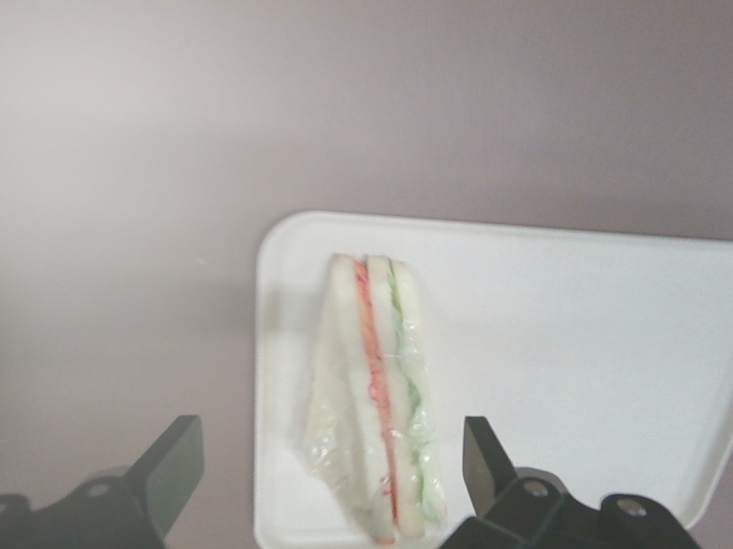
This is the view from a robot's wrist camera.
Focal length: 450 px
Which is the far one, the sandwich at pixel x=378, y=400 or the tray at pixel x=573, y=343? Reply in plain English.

As for the sandwich at pixel x=378, y=400 and the tray at pixel x=573, y=343, the farther away is the tray.

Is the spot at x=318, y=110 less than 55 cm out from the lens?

yes

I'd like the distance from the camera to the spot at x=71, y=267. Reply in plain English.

The camera sees the spot at x=71, y=267 at a depth of 25 cm.

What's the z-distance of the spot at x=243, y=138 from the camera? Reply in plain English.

The depth at the spot at x=243, y=138 is 24 cm.

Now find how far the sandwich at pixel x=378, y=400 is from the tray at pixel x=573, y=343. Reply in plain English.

The distance from the tray at pixel x=573, y=343 to the sandwich at pixel x=378, y=400 is 17 cm.

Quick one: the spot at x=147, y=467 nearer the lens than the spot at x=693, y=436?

yes

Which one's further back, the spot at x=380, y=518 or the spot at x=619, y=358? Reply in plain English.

Given the spot at x=380, y=518 and the spot at x=619, y=358, the farther one from the lens is the spot at x=619, y=358.

